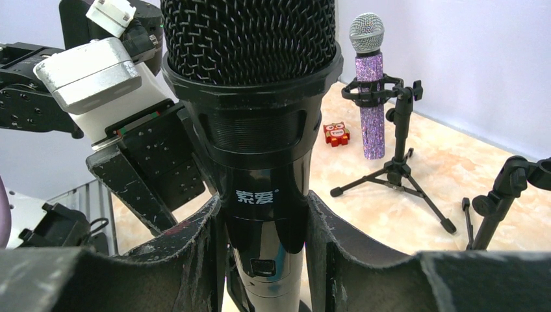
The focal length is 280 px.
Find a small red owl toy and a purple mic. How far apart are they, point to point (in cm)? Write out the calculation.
Small red owl toy: pixel (337, 133), depth ~ 63.6 cm
Purple mic: pixel (366, 27), depth ~ 40.4 cm
Gap across the image ~ 13.3 cm
Depth gap = 63.6 - 40.4 = 23.2 cm
Distance = sqrt(gap across the image**2 + depth gap**2) = sqrt(13.3**2 + 23.2**2) = 26.7 cm
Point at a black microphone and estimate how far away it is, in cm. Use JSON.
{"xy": [253, 58], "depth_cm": 6.9}
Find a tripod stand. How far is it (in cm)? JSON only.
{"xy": [396, 169], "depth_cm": 45.7}
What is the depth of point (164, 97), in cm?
18.7
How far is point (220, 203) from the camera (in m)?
0.12
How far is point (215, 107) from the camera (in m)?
0.07
